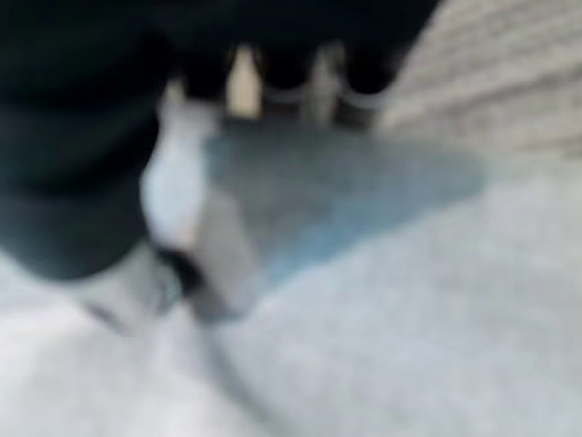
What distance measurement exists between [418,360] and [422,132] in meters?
0.23

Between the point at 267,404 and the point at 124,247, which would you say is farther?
the point at 267,404

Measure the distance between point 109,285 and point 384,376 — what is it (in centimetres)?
8.7

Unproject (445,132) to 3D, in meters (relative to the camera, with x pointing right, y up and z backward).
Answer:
(0.109, 0.060, -0.317)

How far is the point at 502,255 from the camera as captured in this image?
13.5 centimetres

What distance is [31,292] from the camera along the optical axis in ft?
0.50

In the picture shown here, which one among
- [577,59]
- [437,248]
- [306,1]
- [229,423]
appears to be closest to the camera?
[306,1]

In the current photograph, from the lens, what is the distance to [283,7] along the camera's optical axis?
0.247 feet

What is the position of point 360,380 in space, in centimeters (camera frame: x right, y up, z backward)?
(2.2, -5.1, -13.1)

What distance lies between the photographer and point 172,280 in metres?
0.14

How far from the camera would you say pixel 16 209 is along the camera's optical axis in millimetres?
63

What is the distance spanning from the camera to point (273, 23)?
0.08 m

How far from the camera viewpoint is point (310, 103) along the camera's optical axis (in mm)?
174

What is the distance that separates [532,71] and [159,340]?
0.935 feet

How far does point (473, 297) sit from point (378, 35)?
84mm

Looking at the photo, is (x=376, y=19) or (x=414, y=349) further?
(x=414, y=349)

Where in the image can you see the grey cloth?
[445, 377]

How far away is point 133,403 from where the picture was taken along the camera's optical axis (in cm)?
13.5
